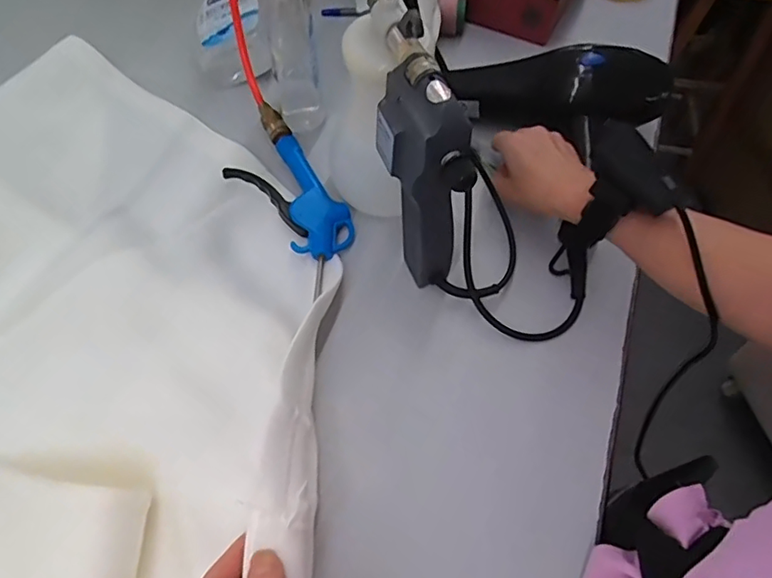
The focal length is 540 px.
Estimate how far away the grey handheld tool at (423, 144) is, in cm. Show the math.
Edges: (399, 45), (451, 253)
Physical size across the line of sight ~ 17.3 cm
Apparent size = sqrt((451 - 399)**2 + (253 - 45)**2) = 214 px
Depth = focal length * physical size / apparent size = 540 * 17.3 / 214 = 43.7 cm
